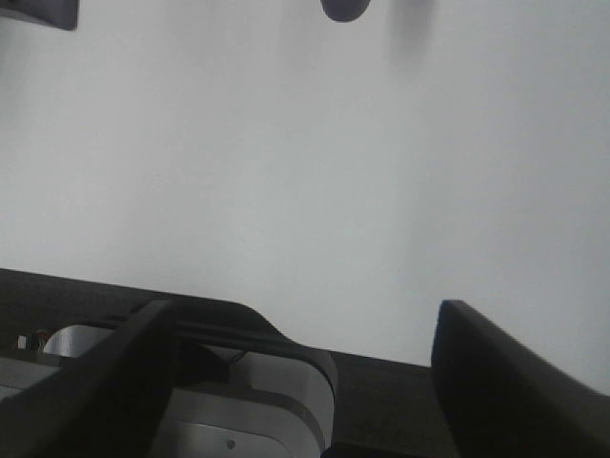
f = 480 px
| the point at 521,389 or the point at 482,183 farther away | The point at 482,183. |
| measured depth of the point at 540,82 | 0.343 meters. |
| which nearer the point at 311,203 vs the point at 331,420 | The point at 311,203. |
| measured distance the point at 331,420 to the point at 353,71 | 0.613 meters. |
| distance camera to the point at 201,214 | 0.379 meters. |
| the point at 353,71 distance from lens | 0.362 meters. |
